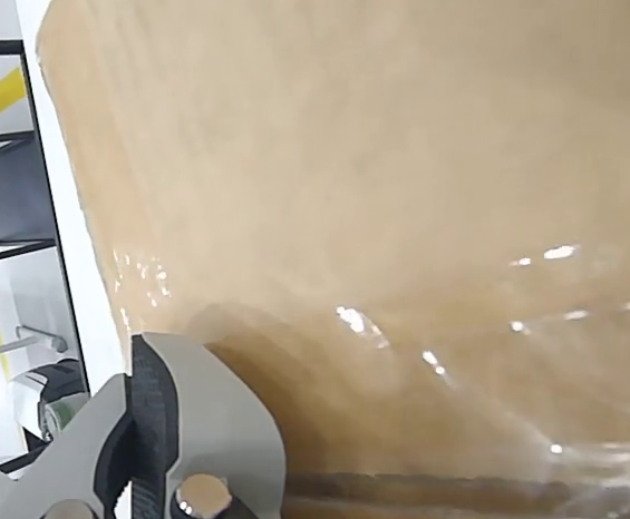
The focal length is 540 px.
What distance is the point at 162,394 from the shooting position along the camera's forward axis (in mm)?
95

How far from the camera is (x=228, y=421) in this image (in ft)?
0.294

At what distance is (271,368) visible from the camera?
103 mm

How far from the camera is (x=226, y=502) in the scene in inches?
2.99
